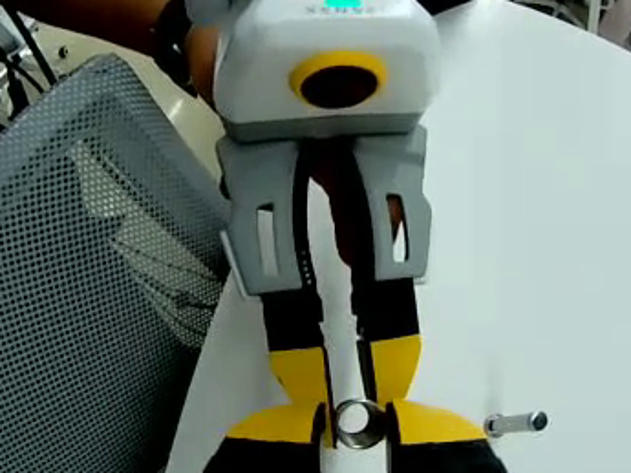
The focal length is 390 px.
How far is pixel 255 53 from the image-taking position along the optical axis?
91 millimetres

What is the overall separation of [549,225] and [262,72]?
11.39 inches

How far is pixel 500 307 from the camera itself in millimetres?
254

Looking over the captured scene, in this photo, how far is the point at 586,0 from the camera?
1.45 m

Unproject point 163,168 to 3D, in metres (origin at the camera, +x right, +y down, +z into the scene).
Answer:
(-0.096, -0.041, 0.227)

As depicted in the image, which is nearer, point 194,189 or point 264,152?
point 264,152

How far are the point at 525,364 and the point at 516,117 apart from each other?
0.26m

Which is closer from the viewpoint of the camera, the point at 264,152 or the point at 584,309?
the point at 264,152

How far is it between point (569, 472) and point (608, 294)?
6.00 inches

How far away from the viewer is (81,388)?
0.19 m

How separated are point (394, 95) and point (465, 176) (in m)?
0.22

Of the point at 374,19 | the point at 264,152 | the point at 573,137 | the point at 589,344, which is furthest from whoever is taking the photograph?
the point at 573,137

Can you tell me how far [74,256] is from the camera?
186 millimetres

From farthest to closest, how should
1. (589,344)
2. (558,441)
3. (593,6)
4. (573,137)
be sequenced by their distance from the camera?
(593,6)
(573,137)
(589,344)
(558,441)

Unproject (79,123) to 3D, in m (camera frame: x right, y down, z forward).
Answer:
(-0.129, -0.059, 0.174)

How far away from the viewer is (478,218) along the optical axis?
291mm

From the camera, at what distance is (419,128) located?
150mm

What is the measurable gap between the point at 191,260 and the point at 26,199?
0.423ft

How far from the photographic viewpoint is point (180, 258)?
0.26 meters

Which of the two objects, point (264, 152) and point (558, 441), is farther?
point (558, 441)

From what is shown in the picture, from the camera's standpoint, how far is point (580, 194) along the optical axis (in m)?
0.30

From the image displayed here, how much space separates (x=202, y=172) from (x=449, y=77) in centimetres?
28.9

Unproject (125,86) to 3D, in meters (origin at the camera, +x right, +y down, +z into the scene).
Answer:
(-0.110, -0.083, 0.188)
